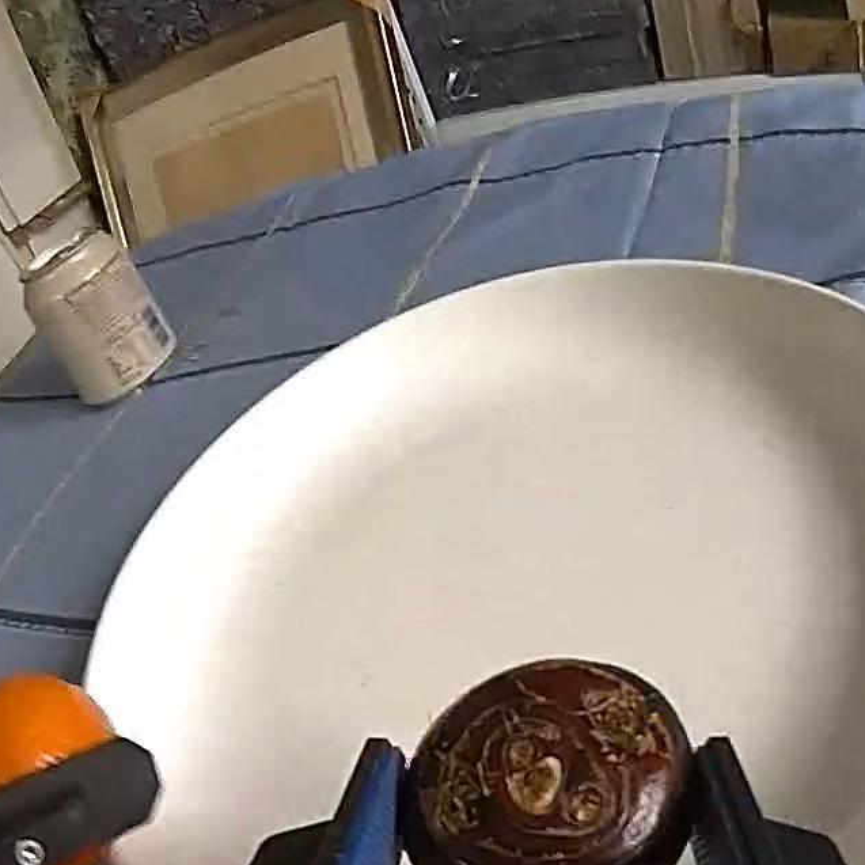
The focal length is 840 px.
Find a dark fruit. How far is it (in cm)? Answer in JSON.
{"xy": [545, 811], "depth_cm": 10.5}
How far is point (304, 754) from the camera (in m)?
0.21
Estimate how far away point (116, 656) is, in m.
0.22
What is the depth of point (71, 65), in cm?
121.7
